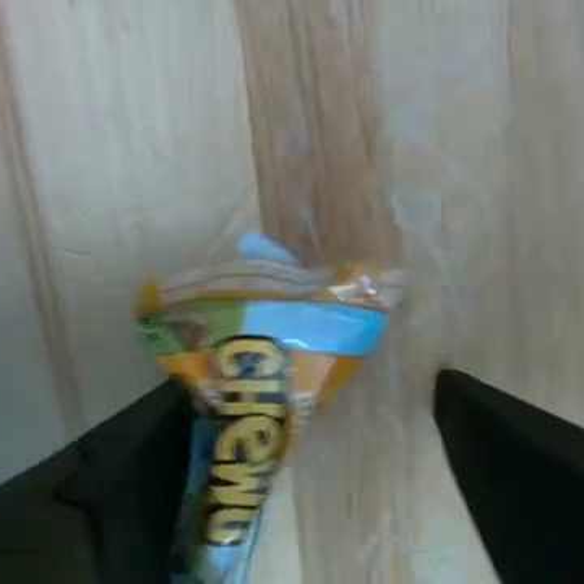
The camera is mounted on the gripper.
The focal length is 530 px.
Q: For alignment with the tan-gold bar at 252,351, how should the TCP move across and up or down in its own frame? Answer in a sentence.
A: Move 0.5 inches left and 0.7 inches up.
